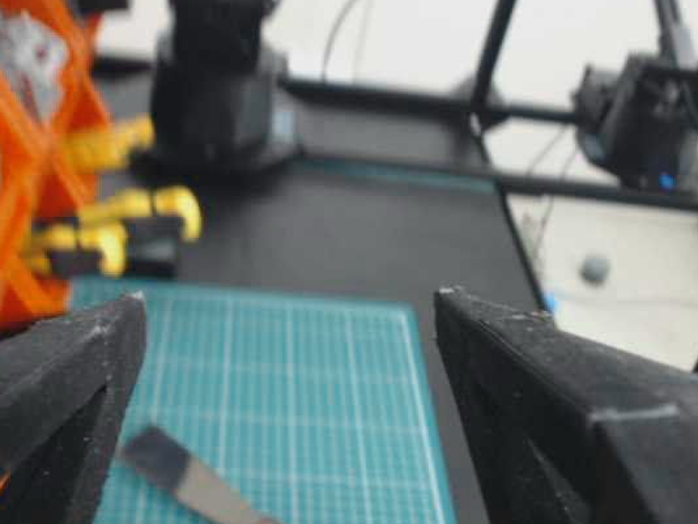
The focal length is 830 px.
Kindly provide the distance between the spot at (228, 507) and the spot at (25, 34). Measure in centimeters.
Answer:
The distance is about 31.3cm.
How far into the scene is the spot at (447, 482), counting from the camera (centimeters)?
Answer:
Roughly 59.3cm.
Estimate the real-world distance between the spot at (447, 482) and the spot at (81, 431). Measure in centimeters.
Answer:
About 49.4cm, straight-line.
Which is further off, the spot at (25, 34) or the spot at (405, 128)?
Answer:
Farther: the spot at (405, 128)
